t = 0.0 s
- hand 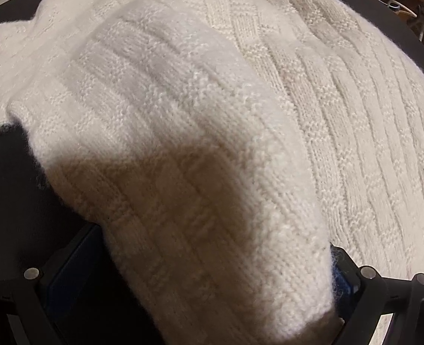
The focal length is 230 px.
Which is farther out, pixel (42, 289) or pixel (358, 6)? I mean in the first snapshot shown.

Pixel (358, 6)

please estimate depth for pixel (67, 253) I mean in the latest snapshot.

7.6 cm

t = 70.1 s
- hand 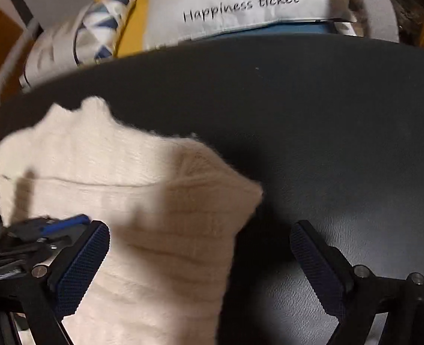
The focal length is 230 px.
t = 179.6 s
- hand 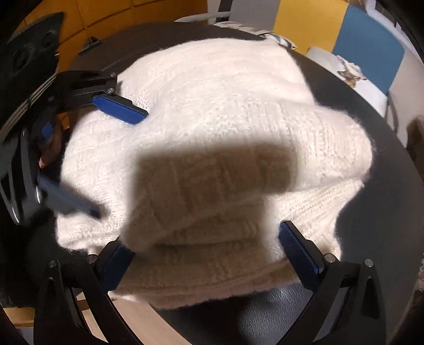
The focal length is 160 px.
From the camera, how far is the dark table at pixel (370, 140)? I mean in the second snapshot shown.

16.8 cm

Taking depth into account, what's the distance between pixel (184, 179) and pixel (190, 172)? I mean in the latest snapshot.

0.6 cm

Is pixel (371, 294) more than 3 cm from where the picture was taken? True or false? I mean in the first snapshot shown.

True

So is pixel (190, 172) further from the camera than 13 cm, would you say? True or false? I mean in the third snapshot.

False

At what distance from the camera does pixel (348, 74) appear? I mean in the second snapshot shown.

19.0 cm

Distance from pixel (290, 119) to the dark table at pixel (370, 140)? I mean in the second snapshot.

7.9 cm

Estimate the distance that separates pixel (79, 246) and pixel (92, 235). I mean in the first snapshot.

1.1 cm

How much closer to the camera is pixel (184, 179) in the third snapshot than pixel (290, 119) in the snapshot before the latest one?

10.1 cm

